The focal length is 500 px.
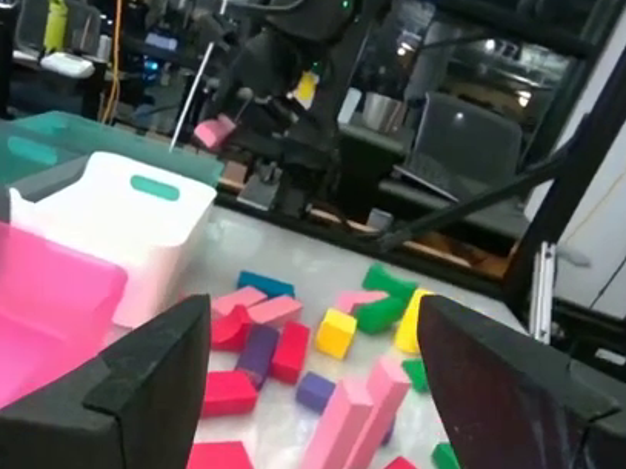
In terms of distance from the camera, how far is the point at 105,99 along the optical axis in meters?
1.796

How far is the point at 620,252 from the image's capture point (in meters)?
2.739

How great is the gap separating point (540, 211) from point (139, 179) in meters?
0.571

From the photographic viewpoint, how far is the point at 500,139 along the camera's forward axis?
1.649 metres

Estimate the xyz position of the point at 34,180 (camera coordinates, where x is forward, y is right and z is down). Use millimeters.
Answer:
(394, -234, -45)

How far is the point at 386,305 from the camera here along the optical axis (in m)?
0.547

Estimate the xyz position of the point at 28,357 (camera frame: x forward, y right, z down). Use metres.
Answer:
(0.314, -0.191, 0.083)

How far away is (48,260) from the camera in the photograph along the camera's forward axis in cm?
33.5

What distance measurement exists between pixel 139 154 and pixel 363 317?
419 mm

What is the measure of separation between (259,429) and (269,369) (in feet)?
0.195

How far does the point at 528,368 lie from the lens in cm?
7.4

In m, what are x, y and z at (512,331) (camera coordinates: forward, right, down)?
(0.088, 0.033, 0.016)

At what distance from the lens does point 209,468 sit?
273 millimetres

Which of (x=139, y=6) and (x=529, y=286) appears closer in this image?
(x=529, y=286)

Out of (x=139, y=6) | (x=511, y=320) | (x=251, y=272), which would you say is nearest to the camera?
(x=251, y=272)

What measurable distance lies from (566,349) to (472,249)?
232 millimetres

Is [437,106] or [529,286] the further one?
[437,106]

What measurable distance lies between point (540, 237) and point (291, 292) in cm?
42.6

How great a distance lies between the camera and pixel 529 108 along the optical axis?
10.336 ft

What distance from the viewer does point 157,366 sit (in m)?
0.071

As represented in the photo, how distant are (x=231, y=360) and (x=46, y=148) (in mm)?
313

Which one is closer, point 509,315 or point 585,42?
point 509,315

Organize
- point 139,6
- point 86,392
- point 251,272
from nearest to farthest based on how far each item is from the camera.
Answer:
1. point 86,392
2. point 251,272
3. point 139,6
